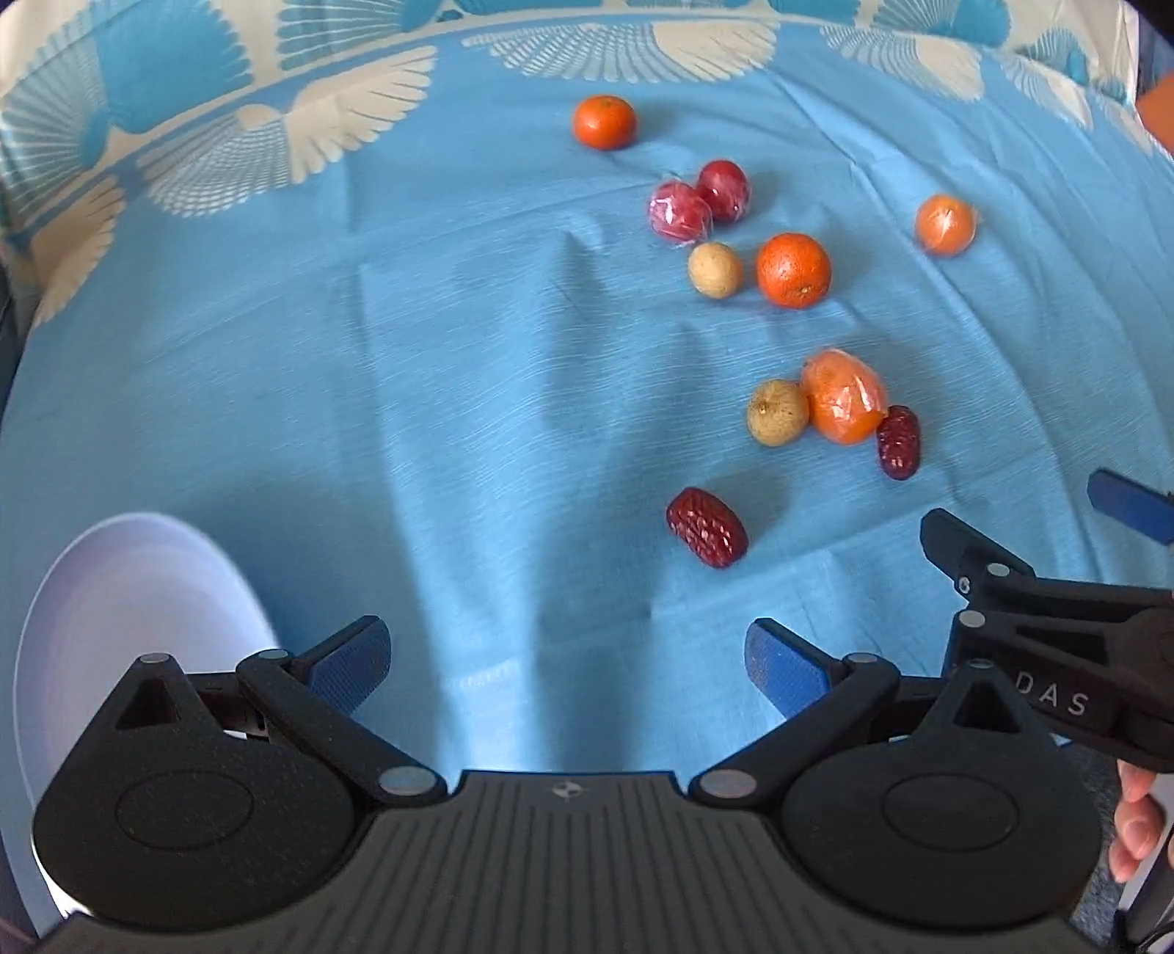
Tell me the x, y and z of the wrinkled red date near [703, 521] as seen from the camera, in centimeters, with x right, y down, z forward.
(4.7, 1.1, 19.1)
